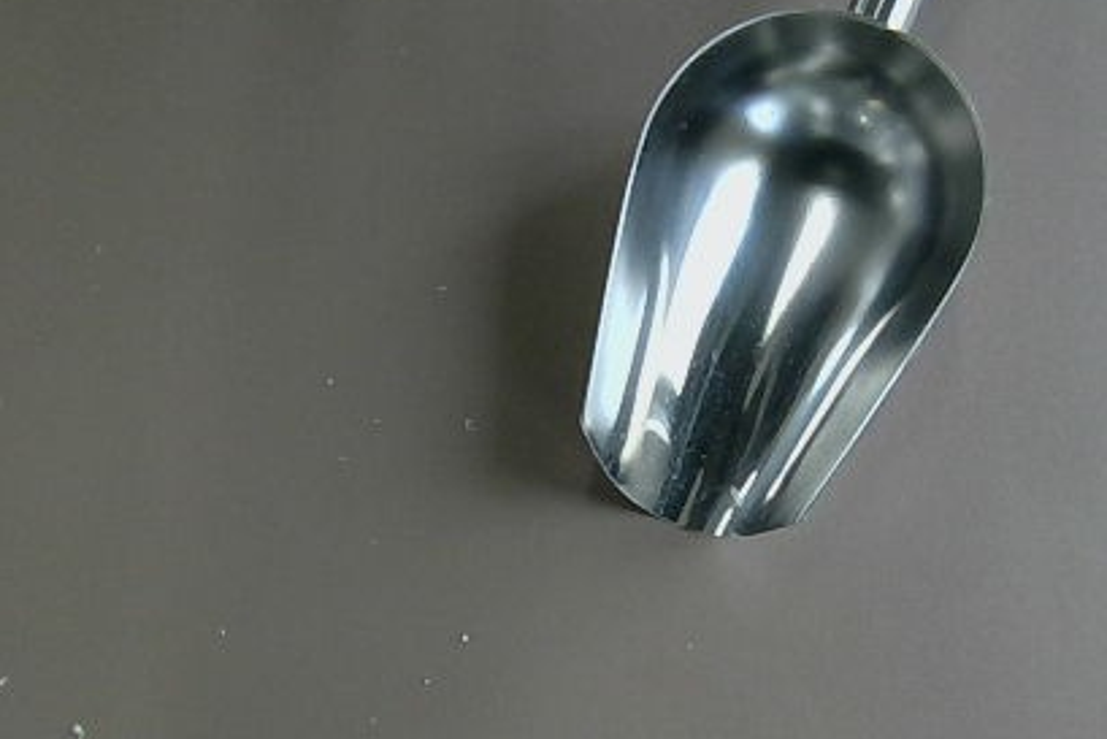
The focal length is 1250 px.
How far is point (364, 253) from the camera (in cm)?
38.4
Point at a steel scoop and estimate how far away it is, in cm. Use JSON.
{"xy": [807, 180], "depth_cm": 36.6}
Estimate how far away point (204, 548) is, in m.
0.370
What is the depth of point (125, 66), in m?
0.392
